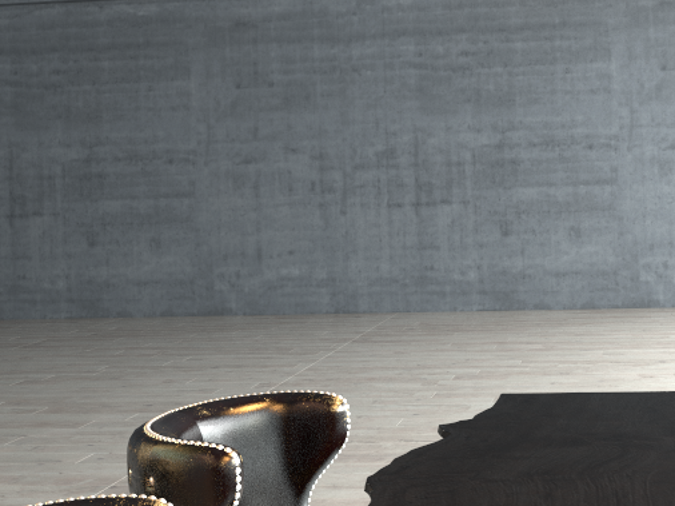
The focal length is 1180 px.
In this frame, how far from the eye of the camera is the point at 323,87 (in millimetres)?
13926

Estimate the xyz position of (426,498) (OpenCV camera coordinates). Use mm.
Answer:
(160, 435, 2152)

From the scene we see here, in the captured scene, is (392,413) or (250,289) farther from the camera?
(250,289)

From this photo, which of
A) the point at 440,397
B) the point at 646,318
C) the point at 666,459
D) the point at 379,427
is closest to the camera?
the point at 666,459

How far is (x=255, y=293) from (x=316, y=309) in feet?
2.51

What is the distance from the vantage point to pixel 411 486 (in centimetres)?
224

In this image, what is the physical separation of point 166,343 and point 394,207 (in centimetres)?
326

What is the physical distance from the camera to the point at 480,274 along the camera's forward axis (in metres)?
13.6

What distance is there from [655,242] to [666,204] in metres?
0.44

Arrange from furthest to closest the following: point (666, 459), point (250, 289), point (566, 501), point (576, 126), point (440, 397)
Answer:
point (250, 289) > point (576, 126) > point (440, 397) > point (666, 459) > point (566, 501)

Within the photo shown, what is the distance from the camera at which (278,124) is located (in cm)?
1408

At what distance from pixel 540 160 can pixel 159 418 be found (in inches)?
459

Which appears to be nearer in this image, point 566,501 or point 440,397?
point 566,501

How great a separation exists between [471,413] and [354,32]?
712 cm

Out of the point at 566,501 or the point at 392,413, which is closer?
the point at 566,501

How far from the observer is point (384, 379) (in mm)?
9176

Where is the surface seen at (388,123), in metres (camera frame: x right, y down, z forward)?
(0.59, -1.51, 13.76)

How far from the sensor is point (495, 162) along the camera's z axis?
1350 centimetres

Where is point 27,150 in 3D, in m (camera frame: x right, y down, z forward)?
(-3.74, -1.27, 14.84)

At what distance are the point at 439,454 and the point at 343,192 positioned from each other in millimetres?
11511

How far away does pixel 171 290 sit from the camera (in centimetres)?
1451

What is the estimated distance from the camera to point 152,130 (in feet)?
47.4

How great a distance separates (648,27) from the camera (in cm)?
1299
